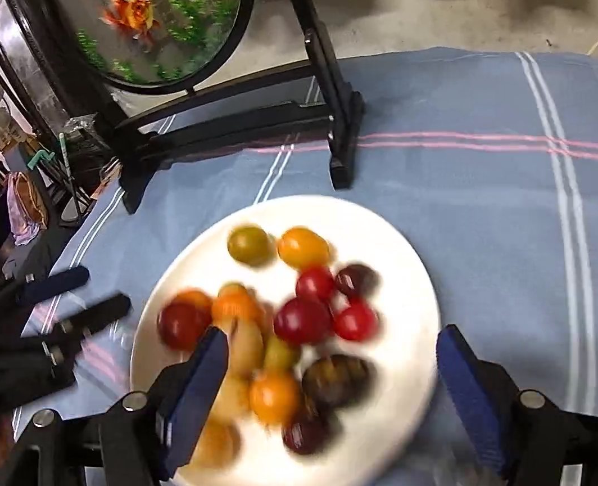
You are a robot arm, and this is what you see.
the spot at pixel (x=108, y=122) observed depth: 44.1 centimetres
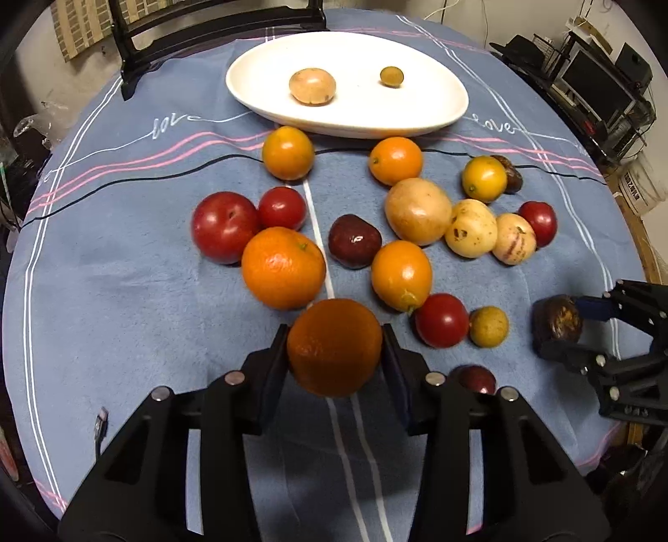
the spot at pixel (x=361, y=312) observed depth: 10.7 centimetres
